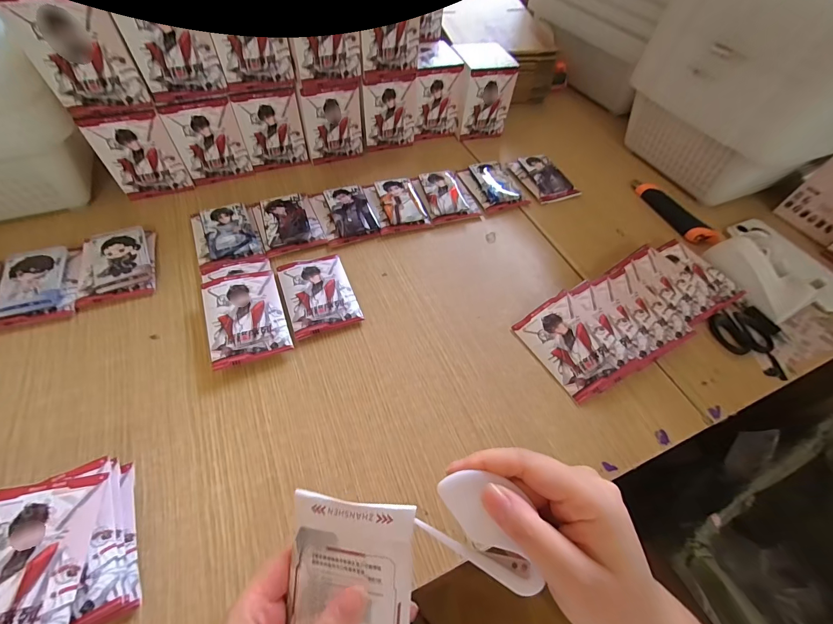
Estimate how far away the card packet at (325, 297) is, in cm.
40.3
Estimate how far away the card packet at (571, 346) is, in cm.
37.6
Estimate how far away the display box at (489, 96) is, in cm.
60.1
